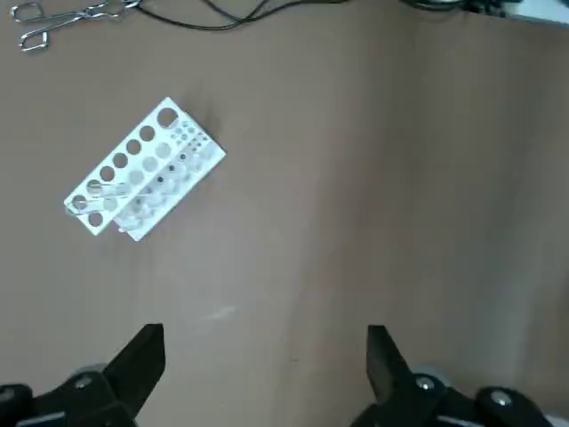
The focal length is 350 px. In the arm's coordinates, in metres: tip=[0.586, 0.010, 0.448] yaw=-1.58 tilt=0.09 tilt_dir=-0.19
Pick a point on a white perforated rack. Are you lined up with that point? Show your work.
White perforated rack: at (166, 155)
Where the gripper would land: (281, 237)
Offset right in the picture ≈ -0.164 m
Offset up in the picture ≈ 0.127 m
Picture right, in the arm's axes = (cos(yaw), sin(yaw)) = (cos(-1.58), sin(-1.58)) = (-0.009, -1.000)
Picture up, in the arm's axes = (-sin(yaw), cos(yaw)) = (1.000, -0.009)
Move = offset right × picture right + offset up × picture up = -0.164 × (-0.009, -1.000) + 0.127 × (1.000, -0.009) = (0.128, 0.163) m
New position = tip + move = (0.586, 0.010) + (0.128, 0.163) = (0.714, 0.173) m
Distance to move = √(0.128² + 0.163²) = 0.207 m
Lined up (within 0.02 m)? 0.207 ≥ 0.02, so no
